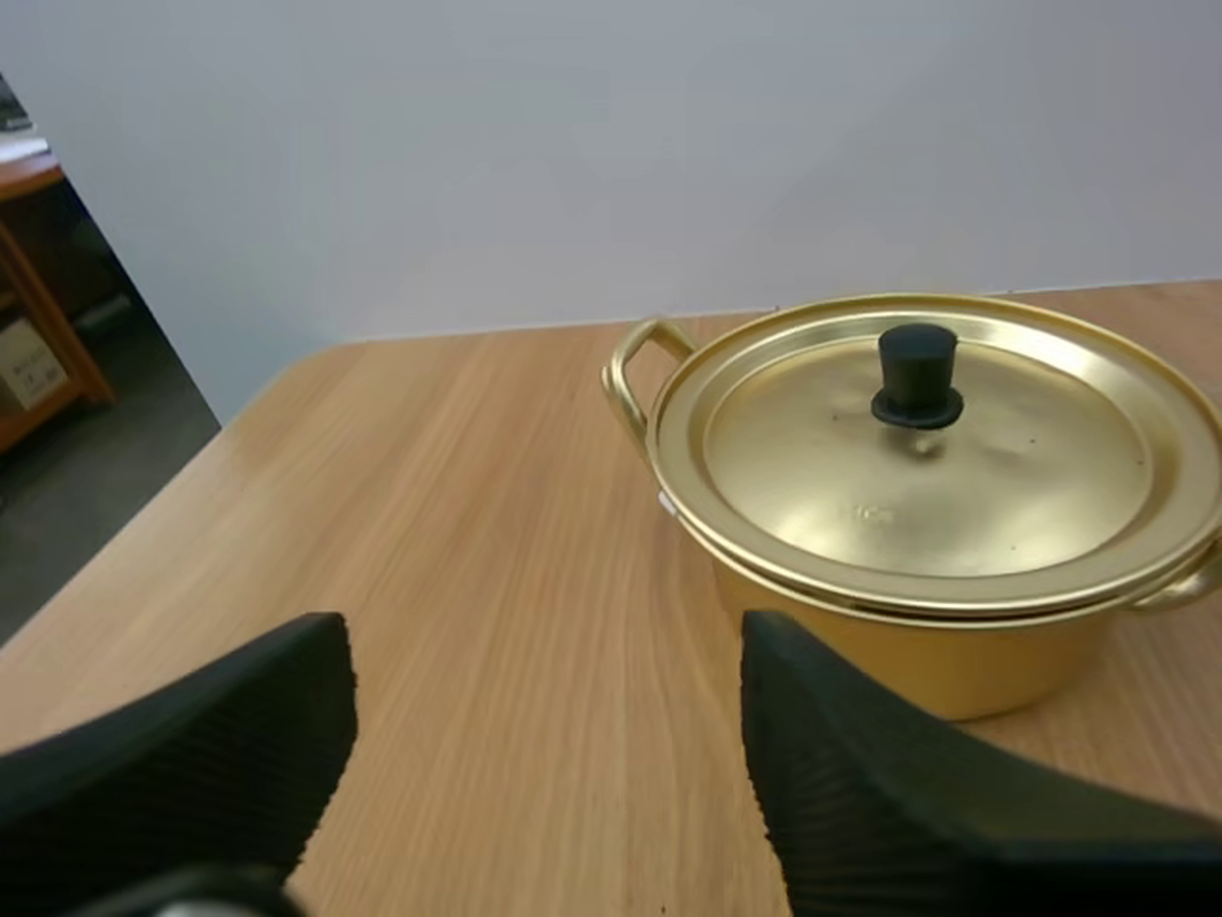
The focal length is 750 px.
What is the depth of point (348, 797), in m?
0.236
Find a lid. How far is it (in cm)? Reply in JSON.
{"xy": [1003, 459], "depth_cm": 21.3}
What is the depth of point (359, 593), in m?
0.313
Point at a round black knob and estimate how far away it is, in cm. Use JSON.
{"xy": [919, 400], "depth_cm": 22.4}
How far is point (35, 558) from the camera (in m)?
2.011
